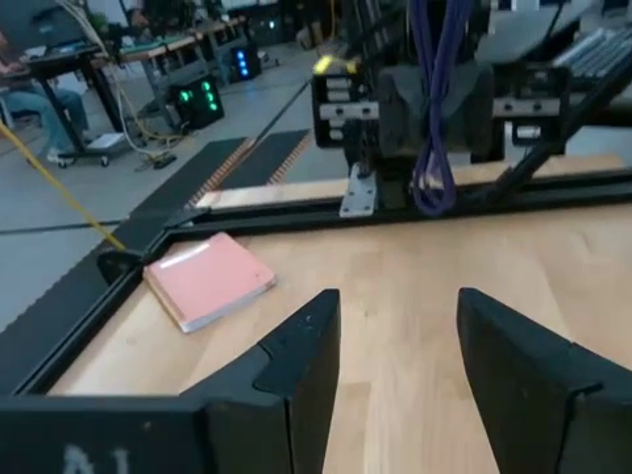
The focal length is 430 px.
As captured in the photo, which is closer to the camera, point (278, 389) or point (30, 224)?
point (278, 389)

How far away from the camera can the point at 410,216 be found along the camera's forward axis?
613mm

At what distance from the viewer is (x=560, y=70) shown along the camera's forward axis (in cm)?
27.3

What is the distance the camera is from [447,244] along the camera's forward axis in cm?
55.2

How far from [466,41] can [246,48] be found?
611.0cm

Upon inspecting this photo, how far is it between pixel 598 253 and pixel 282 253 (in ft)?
1.34

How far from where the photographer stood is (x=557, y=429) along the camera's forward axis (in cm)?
5.8

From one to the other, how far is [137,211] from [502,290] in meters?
3.01

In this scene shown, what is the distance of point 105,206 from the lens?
10.892 feet

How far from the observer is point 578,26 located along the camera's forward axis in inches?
39.60

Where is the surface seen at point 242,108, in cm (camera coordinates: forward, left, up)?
(503.6, 82.3, 147.7)

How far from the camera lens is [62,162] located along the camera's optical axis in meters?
4.41

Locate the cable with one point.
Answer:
[432, 119]

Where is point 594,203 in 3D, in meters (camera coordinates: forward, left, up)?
(0.548, -0.384, 0.046)

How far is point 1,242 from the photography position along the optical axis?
10.130 feet

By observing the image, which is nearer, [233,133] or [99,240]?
[99,240]

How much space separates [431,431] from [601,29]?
1160mm

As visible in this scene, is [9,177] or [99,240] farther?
[9,177]
